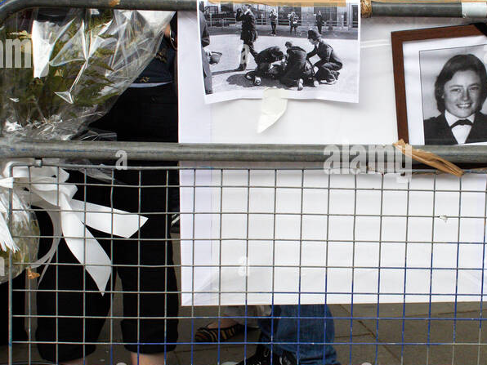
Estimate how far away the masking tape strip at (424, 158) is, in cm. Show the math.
Opposite edges: (394, 144), (463, 174)
Physical size ~ 23.8 cm
Size in pixels = sqrt((463 - 394)**2 + (174 - 144)**2) = 75 px
Focal length ~ 890 px
Distance from the camera = focal length * physical size / size in pixels = 890 * 23.8 / 75 = 282.4 cm
